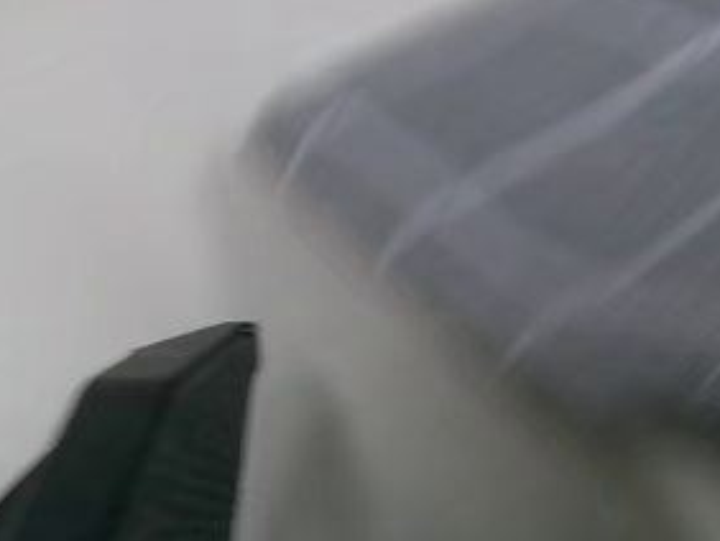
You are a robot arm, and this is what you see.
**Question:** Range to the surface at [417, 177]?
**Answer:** Roughly 15.4 centimeters.

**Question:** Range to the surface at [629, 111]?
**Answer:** Roughly 15.1 centimeters.

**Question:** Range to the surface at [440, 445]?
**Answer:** Roughly 12.0 centimeters.

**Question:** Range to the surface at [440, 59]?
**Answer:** Roughly 18.2 centimeters.

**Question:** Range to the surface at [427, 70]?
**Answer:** Roughly 18.0 centimeters.

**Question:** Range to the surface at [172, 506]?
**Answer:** Roughly 7.7 centimeters.

